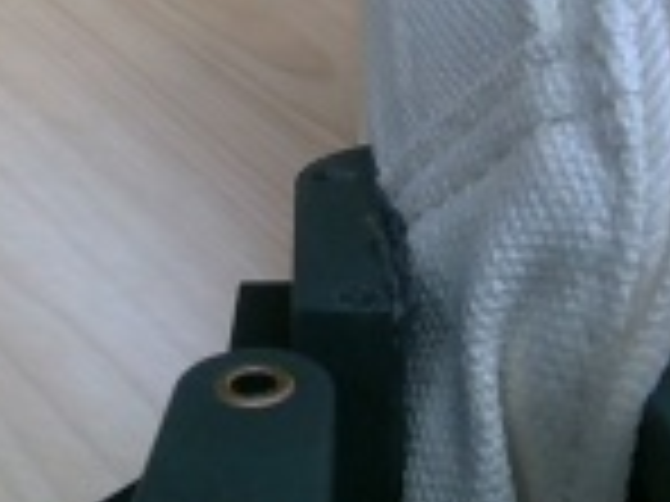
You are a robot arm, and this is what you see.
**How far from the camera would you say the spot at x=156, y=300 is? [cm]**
22.4 cm.

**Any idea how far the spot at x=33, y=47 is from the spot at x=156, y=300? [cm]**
8.0 cm.

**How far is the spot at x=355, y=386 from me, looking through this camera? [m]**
0.079 m.

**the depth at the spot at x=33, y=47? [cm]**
25.3 cm.

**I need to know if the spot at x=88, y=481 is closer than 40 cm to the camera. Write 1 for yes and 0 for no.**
1

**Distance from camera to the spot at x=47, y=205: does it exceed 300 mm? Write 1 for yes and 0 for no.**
0

